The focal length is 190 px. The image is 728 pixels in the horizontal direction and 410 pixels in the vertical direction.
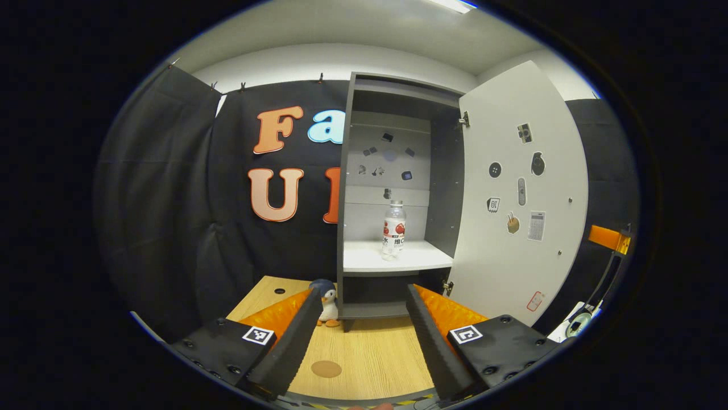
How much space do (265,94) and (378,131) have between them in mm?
788

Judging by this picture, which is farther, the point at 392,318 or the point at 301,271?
the point at 301,271

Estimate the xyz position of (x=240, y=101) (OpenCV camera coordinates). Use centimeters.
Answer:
(-78.7, -78.3, 77.2)

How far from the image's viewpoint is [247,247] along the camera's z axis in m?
0.87

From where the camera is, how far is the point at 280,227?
0.90 m

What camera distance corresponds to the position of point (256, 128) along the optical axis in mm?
819

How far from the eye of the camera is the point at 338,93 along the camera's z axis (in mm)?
861

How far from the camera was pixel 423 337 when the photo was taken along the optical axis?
0.271 ft

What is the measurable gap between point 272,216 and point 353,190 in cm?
46.9

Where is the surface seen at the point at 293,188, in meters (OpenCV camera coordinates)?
(-0.355, -0.113, 0.879)

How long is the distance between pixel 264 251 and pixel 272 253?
0.05 metres

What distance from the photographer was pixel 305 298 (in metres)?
0.13

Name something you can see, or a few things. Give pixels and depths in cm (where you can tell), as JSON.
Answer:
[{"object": "round brown coaster", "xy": [326, 369]}, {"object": "small penguin toy", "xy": [328, 297], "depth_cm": 58.3}, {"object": "wooden table", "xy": [375, 359]}, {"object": "grey cabinet", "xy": [392, 171], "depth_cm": 79.5}, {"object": "white shelf", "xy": [364, 262], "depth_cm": 54.0}, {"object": "clear bottle", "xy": [393, 229]}]

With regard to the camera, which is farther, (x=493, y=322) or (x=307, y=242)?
(x=307, y=242)

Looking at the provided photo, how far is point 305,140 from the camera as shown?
863 millimetres

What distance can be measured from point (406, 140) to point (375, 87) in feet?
1.30

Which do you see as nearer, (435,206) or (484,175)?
(484,175)

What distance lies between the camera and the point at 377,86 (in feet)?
1.41
